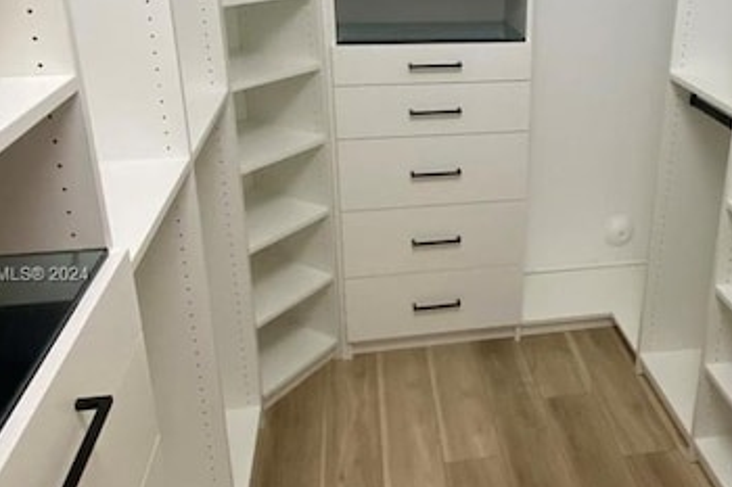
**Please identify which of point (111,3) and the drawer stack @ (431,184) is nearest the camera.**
point (111,3)

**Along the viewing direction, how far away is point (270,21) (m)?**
3.09 meters

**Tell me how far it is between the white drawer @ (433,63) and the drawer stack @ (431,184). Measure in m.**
0.42 meters

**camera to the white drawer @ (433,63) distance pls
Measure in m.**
3.10 meters

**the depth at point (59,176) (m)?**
1.49 meters

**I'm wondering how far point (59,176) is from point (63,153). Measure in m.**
0.04 meters

